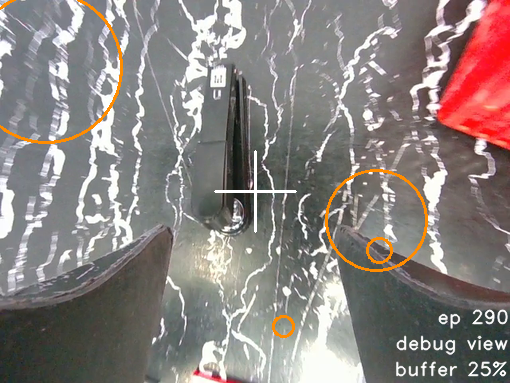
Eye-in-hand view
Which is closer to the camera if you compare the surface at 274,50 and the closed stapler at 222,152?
the closed stapler at 222,152

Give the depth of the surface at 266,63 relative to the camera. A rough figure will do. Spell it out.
three hundred two millimetres

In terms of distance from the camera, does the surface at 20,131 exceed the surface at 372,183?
yes

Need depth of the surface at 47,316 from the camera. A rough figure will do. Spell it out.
sixty millimetres

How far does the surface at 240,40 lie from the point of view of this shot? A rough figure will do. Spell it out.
three hundred nine millimetres

